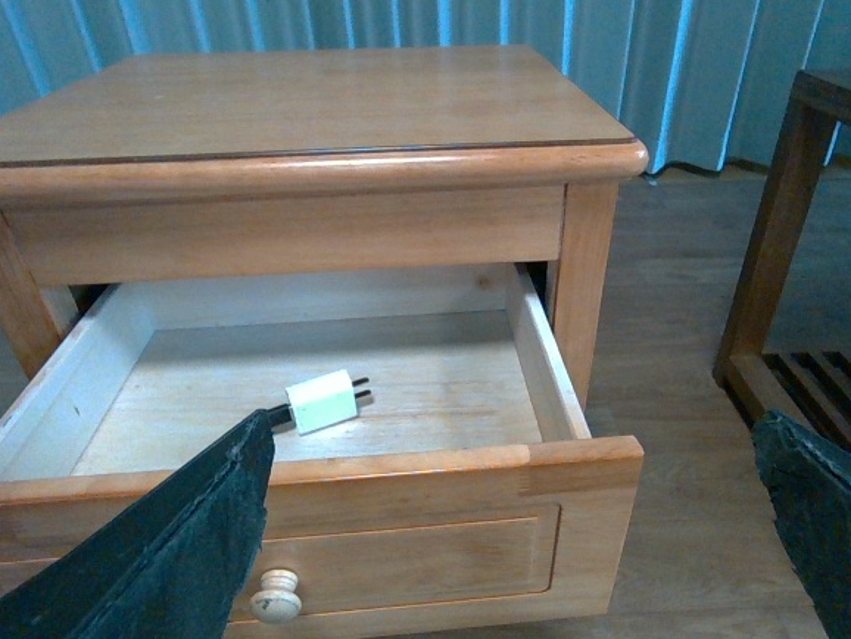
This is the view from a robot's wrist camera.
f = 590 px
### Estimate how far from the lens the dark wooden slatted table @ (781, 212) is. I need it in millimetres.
Approximately 794 mm.

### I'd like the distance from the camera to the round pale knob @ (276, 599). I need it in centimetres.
28.8 cm.

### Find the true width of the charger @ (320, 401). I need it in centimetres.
About 3.9 cm across.

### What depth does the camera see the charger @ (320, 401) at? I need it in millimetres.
I'd say 437 mm.

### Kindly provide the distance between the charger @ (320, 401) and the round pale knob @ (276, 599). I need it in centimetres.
About 16.5 cm apart.

